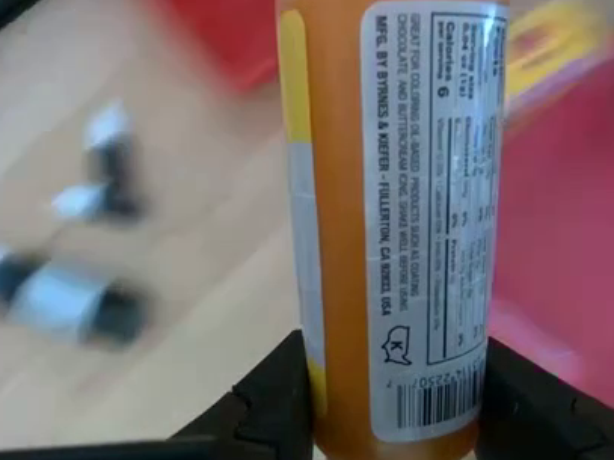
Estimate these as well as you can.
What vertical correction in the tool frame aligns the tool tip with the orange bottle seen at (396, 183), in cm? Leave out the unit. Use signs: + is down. -4.3
